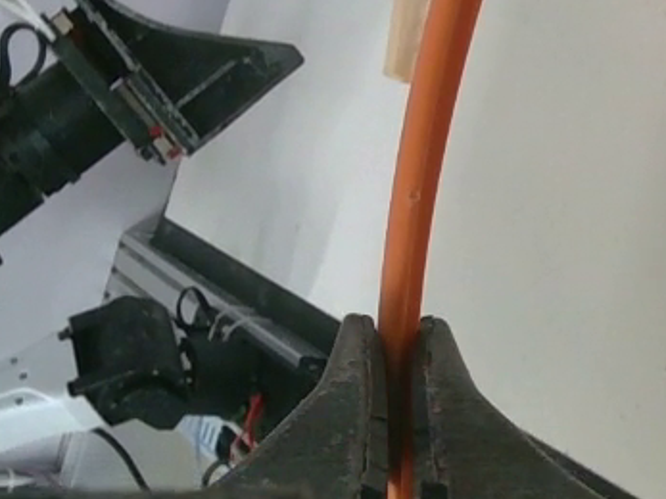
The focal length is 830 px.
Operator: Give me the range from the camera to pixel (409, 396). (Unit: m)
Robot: It's 0.103 m away.
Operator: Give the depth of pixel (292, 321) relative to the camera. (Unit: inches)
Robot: Maybe 27.2 in.
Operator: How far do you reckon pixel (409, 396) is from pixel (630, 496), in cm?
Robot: I get 37.4 cm.
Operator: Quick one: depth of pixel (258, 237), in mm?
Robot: Estimated at 743 mm.
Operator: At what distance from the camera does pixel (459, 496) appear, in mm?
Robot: About 72 mm from the camera.
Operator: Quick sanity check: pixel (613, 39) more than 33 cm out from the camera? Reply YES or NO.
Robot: YES
